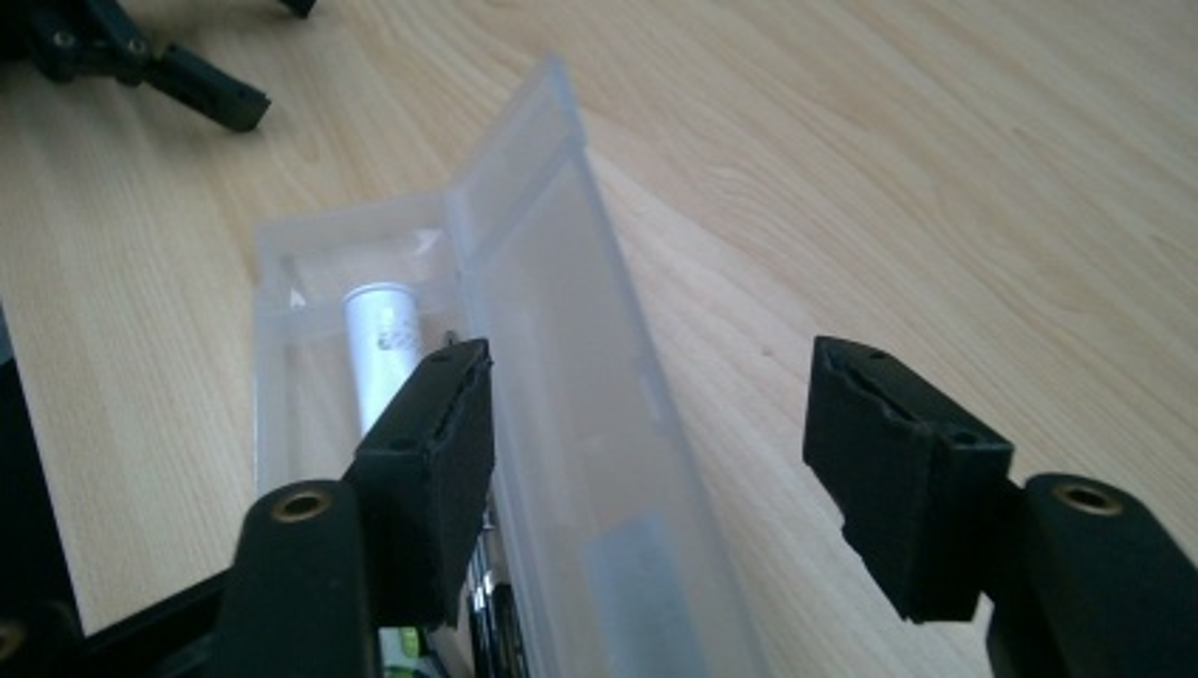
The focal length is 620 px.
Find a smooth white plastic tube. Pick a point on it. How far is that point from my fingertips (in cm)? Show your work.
Where the fingertips would meet: at (646, 374), depth: about 11.2 cm
Smooth white plastic tube: at (380, 303), depth: about 21.2 cm
Ahead = object depth - fingertip depth = 21.2 - 11.2 = 10.0 cm
Right of the fingertips: about -8.4 cm
Down from the fingertips: about -1.9 cm
Total distance = sqrt(ahead^2 + right^2 + down^2) = sqrt(10.0^2 + (-8.4)^2 + (-1.9)^2) = 13.2 cm
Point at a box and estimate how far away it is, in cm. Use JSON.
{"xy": [597, 464], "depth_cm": 20.8}
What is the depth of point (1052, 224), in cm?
26.7
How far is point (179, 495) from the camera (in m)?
0.199
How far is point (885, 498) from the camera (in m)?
0.080
